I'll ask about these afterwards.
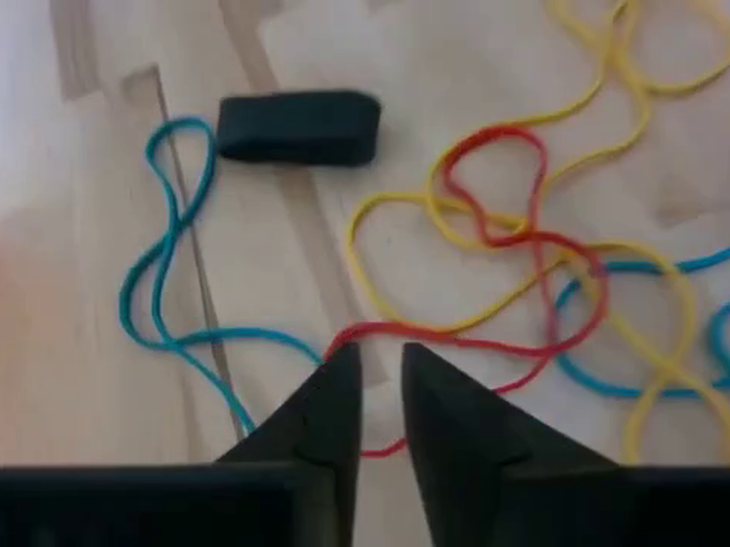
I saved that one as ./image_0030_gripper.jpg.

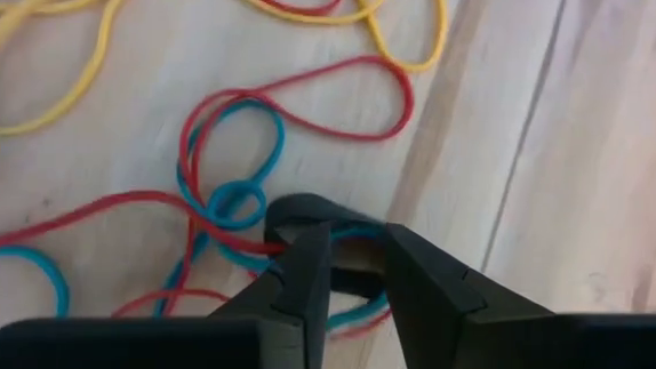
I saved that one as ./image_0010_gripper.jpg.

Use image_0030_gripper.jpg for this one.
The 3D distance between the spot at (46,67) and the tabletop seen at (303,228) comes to 150 mm.
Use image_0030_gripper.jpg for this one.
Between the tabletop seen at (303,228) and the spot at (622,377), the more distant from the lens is the tabletop seen at (303,228).
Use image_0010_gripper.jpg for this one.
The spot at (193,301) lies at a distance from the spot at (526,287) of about 124 mm.
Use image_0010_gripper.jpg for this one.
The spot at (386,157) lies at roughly 132 mm from the camera.
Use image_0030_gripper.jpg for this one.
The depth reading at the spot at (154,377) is 147 mm.
